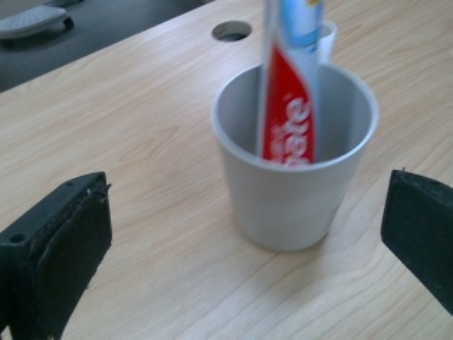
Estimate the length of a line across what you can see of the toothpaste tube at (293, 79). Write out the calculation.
Actual size ≈ 2.5 cm
Endpoints: (261, 78), (317, 80)
Size in pixels = √((317 - 261)² + (80 - 78)²) = 56 px
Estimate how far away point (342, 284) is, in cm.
18.7
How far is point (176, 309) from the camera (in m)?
0.191
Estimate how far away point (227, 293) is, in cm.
19.3
